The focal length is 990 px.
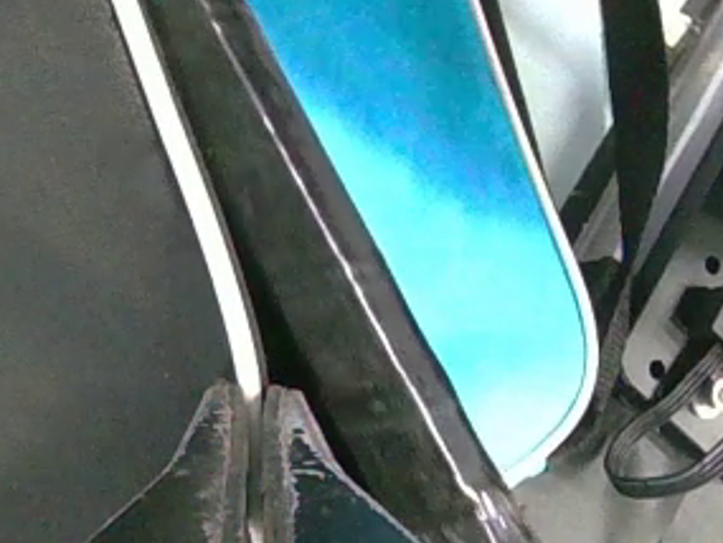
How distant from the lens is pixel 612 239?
31.4 cm

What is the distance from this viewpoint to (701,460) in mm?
304

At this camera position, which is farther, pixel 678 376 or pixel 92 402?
pixel 678 376

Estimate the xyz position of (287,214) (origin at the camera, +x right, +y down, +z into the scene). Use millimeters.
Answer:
(-12, -9, 152)

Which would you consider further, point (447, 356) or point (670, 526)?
point (670, 526)

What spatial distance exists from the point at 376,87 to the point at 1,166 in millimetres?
128

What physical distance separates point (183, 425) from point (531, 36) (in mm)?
199

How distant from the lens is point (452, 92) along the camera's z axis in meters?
0.269

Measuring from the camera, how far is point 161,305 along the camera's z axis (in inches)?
5.87

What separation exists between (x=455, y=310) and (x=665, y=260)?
0.085 metres

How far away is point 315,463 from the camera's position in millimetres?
110

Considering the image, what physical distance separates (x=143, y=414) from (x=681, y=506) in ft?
0.695

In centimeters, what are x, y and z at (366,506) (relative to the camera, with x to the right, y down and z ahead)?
(0.0, 2.3, 9.7)

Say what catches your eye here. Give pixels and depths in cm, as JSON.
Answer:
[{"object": "blue bag", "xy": [417, 112], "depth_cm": 26.5}]

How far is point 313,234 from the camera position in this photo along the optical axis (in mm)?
151

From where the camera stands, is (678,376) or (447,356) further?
(678,376)

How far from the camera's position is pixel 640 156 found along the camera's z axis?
1.036 feet

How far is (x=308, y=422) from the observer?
12.8cm
